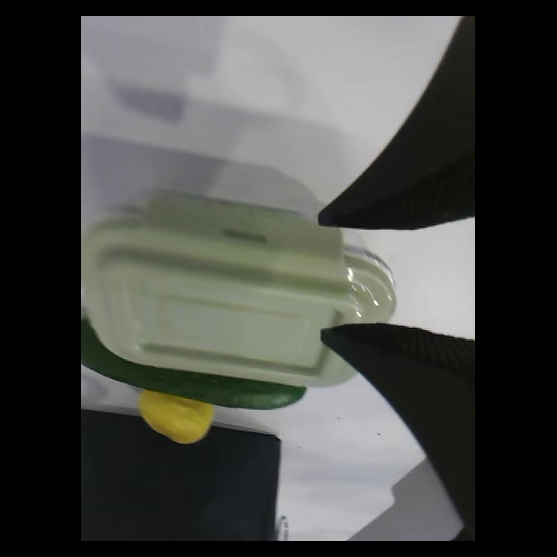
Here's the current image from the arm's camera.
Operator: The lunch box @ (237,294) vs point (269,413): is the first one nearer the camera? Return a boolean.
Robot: true
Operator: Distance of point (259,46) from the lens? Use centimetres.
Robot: 16.6
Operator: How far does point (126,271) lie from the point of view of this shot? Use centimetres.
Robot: 17.9
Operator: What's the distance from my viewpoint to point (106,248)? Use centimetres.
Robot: 17.1
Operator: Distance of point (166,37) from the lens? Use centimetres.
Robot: 16.5
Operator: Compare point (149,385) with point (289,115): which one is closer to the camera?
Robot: point (289,115)
